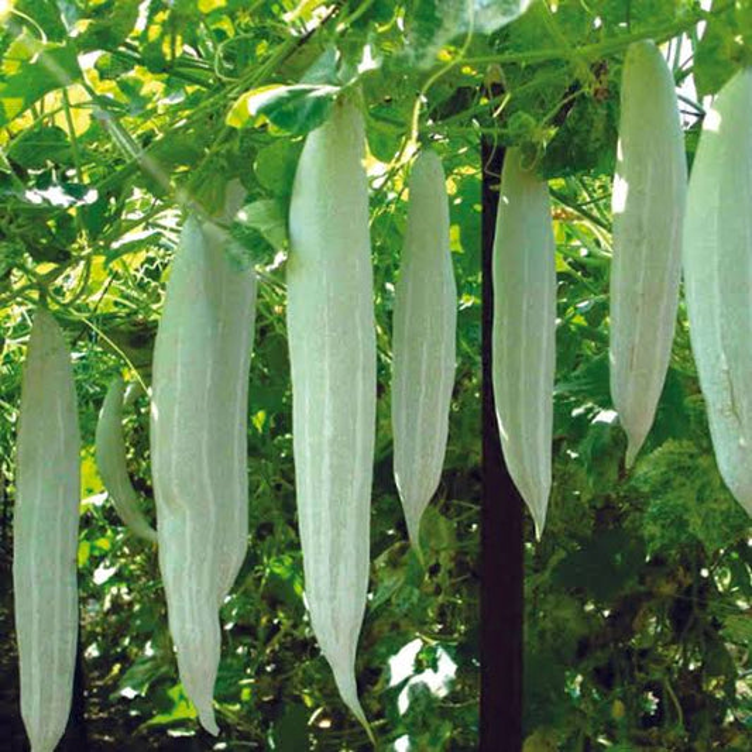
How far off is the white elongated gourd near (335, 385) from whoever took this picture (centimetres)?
Around 132.6 cm.
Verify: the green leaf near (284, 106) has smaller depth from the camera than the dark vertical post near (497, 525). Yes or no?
Yes.
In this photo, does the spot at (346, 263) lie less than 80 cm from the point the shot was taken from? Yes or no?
No.
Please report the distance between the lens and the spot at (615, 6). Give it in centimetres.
Around 150.6 cm.
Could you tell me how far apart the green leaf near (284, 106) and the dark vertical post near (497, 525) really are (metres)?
Around 0.713 m.
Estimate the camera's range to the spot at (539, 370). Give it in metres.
Around 1.520 m.
